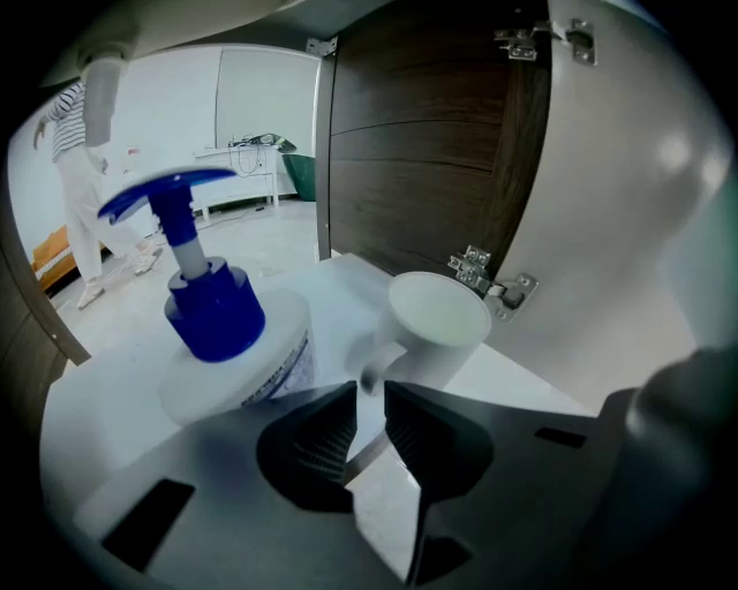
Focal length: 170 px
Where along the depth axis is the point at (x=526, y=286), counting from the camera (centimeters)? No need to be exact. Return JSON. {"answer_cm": 15}
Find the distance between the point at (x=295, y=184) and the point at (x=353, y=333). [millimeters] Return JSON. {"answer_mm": 2810}
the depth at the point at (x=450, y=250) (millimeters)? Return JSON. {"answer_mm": 224}
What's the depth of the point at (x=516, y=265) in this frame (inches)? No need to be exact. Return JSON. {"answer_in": 6}
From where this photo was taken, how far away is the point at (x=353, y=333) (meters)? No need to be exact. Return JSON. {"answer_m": 0.21}
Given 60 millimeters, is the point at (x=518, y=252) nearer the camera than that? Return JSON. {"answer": false}
